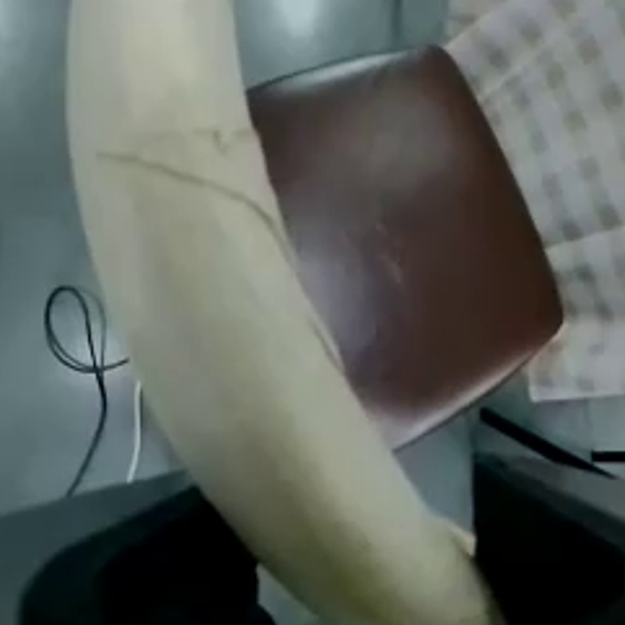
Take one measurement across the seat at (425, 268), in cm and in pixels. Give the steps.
Physical size: about 37.3 cm
Edges: (336, 64), (481, 395)
Apparent size = sqrt((481 - 336)^2 + (395 - 64)^2) = 361 px
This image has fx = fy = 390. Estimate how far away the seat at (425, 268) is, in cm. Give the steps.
Depth = focal length * physical size / apparent size = 390 * 37.3 / 361 = 40.3 cm
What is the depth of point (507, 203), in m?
0.442
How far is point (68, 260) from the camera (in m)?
0.575
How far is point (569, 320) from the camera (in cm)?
62.4
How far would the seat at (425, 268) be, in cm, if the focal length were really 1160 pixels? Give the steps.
Depth = focal length * physical size / apparent size = 1160 * 37.3 / 361 = 119.9 cm
